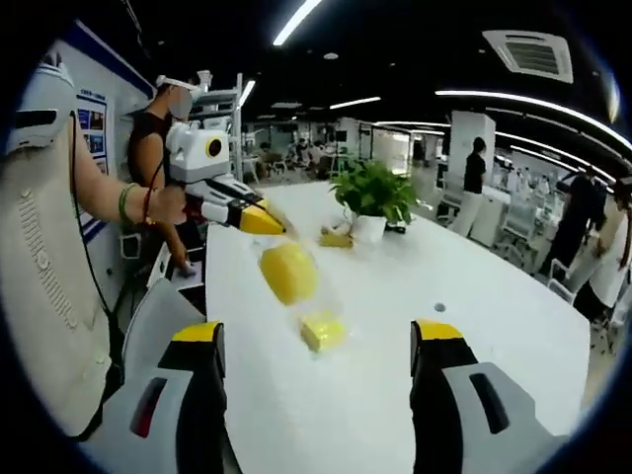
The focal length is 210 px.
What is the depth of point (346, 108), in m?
5.439
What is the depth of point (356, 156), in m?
6.004
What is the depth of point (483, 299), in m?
0.508
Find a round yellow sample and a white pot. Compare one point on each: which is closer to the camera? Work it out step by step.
Round yellow sample: at (288, 269), depth ≈ 23.0 cm
White pot: at (367, 227), depth ≈ 83.0 cm
Depths: 23.0 < 83.0
Answer: round yellow sample
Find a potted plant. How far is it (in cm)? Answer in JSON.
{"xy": [378, 197], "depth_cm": 75.5}
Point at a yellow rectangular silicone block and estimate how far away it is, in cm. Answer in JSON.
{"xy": [321, 335], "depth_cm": 40.4}
